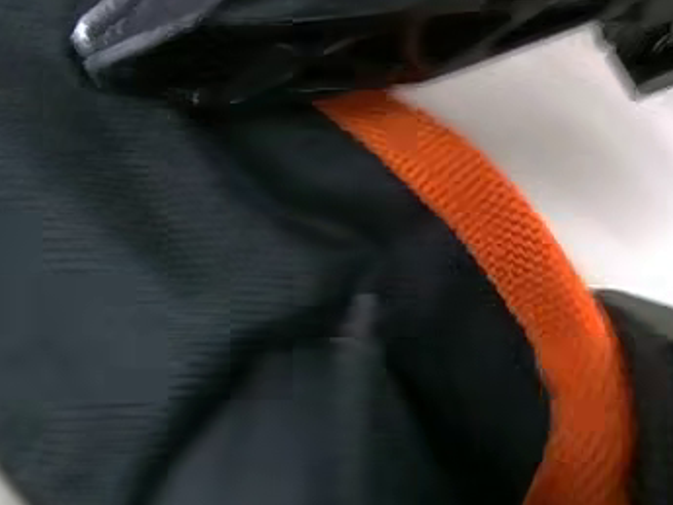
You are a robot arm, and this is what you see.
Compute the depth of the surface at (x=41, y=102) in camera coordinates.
Relative to the camera, the surface at (x=41, y=102) sits at a depth of 9.9 centimeters.
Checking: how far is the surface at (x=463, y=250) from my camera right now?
The surface at (x=463, y=250) sits 9.8 centimeters from the camera.
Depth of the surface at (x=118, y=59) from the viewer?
In this image, the depth of the surface at (x=118, y=59) is roughly 9.2 centimeters.
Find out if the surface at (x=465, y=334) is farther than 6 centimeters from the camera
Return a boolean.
True
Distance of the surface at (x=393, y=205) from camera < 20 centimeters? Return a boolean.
True
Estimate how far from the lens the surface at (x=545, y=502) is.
The surface at (x=545, y=502) appears at a camera distance of 8.9 centimeters.
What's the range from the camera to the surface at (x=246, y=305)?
The camera sees the surface at (x=246, y=305) at a depth of 9.2 centimeters.
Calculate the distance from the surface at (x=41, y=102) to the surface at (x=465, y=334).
The 3D distance between the surface at (x=41, y=102) and the surface at (x=465, y=334) comes to 6.0 centimeters.
